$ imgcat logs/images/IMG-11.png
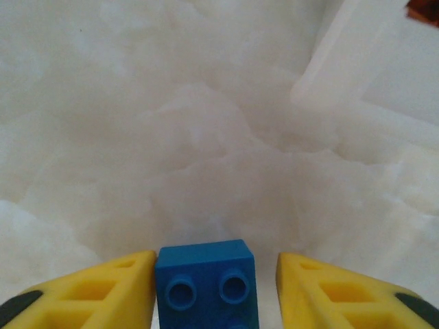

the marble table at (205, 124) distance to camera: 0.103 metres
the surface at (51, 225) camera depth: 0.098 metres
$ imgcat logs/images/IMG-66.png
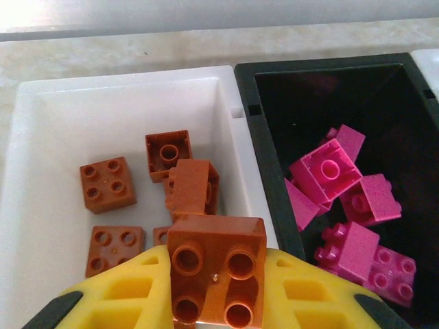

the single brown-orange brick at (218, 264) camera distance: 0.080 metres
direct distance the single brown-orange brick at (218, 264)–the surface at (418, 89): 0.169 metres
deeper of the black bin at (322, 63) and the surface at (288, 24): the surface at (288, 24)
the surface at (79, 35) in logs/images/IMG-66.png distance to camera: 0.274 metres
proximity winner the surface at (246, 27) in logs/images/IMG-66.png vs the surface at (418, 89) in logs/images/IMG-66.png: the surface at (418, 89) in logs/images/IMG-66.png
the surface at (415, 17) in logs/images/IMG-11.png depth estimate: 0.083 metres
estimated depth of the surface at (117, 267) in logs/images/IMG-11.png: 0.078 metres
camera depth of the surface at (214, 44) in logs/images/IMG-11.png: 0.102 metres
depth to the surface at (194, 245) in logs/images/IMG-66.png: 0.078 metres
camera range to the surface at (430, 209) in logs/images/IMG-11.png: 0.111 metres
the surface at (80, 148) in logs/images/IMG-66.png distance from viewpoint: 0.184 metres
